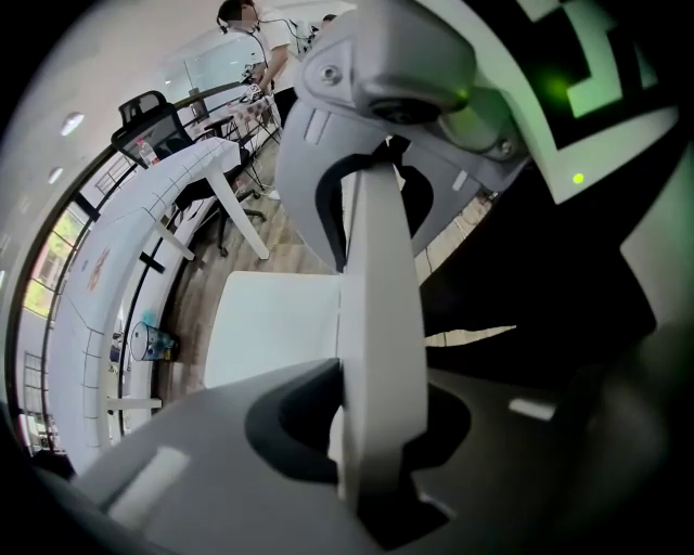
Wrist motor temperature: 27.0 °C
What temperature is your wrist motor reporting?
27.0 °C

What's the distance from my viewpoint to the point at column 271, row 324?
42.7 cm

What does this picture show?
A fisheye view of a bright indoor workspace, with your grey gripper holding a white piece in front, a long white table and a black office chair on the left, and a person in the background.

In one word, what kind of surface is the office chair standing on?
Floor

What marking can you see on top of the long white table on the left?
It has thin dark lines running across it, like a grid.

